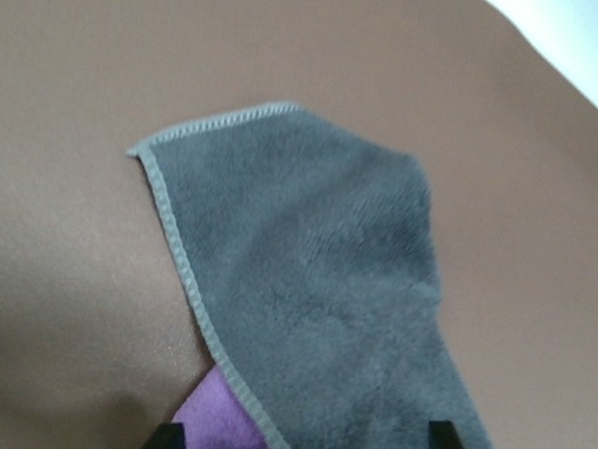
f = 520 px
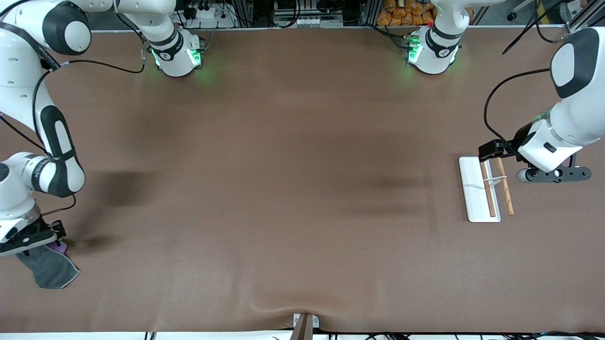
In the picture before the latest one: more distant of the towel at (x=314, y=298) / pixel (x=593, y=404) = pixel (x=593, y=404)
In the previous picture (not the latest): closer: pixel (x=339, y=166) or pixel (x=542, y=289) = pixel (x=339, y=166)
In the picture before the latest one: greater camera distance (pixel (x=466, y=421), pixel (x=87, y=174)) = pixel (x=466, y=421)
